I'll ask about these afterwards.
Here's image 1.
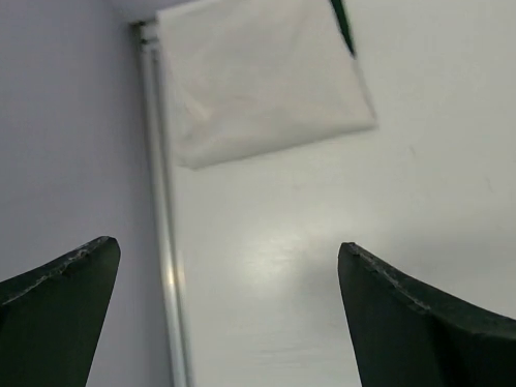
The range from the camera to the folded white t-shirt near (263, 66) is 19in.
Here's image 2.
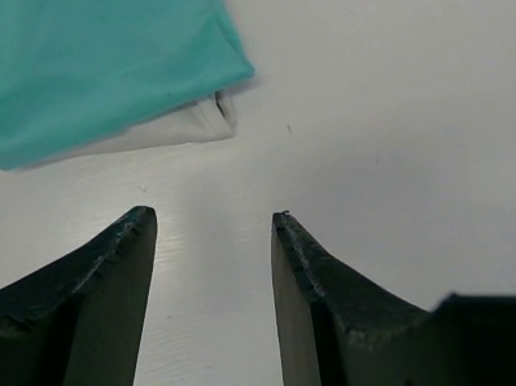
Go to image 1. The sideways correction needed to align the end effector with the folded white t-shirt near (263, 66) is 1in right.
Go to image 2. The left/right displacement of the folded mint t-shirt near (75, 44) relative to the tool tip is 5in left.
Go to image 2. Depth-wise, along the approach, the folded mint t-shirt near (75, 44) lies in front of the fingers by 10in.
